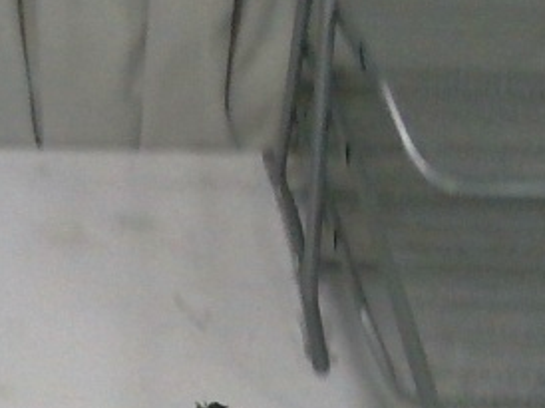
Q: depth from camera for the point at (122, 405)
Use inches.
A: About 17.5 inches.
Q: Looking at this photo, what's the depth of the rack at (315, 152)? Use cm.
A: 49.1 centimetres.
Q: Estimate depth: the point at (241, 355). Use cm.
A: Roughly 49.4 centimetres.
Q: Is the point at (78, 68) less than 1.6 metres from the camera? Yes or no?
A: Yes
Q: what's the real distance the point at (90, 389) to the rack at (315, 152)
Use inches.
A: 7.7 inches or so.
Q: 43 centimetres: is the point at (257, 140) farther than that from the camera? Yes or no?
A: Yes
